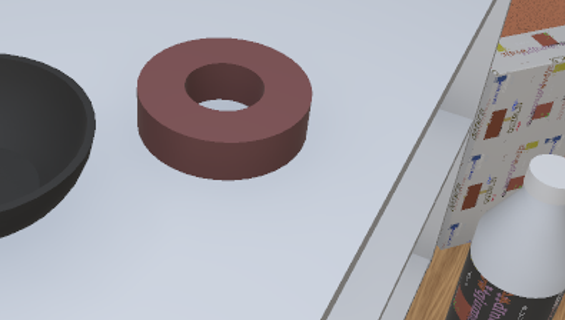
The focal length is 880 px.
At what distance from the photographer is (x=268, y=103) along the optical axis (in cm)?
34.2

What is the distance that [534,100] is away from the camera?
0.653 m

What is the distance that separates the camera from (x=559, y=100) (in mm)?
666

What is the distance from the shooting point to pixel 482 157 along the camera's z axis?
67.2 cm

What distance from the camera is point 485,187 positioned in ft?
2.294

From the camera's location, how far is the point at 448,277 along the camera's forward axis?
27.95 inches

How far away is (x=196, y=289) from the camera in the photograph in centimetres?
29.3

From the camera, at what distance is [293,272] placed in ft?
0.996
